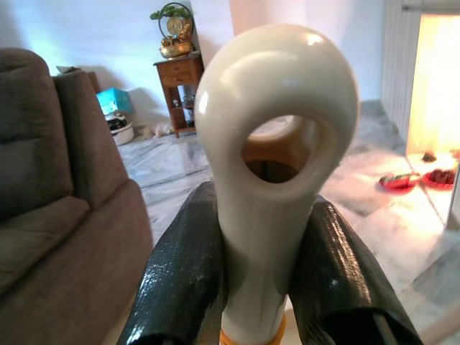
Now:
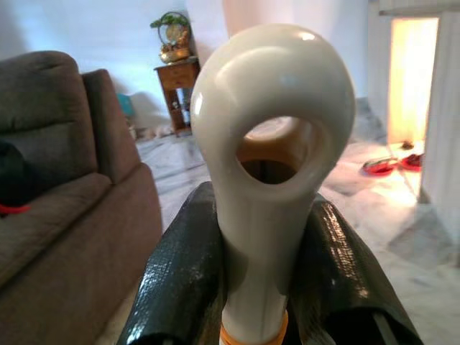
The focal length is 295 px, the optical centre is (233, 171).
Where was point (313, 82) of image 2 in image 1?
moved
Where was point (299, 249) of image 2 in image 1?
on the gripper
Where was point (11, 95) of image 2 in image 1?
out of view
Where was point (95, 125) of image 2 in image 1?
[70, 139]
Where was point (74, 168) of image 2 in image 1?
[41, 193]
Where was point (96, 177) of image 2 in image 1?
[70, 203]
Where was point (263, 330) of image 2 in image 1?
on the gripper
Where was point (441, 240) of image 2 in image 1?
out of view
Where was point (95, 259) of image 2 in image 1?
[65, 303]
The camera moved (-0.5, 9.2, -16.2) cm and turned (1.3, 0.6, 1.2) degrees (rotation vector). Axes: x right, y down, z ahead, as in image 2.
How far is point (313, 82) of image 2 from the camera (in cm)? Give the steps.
Same point in image 1: it moved, so can't triangulate
Estimated depth ~ 7.4 cm
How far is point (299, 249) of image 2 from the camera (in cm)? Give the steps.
Same point in image 1: it moves with the camera, so can't triangulate
Estimated depth ~ 7.3 cm
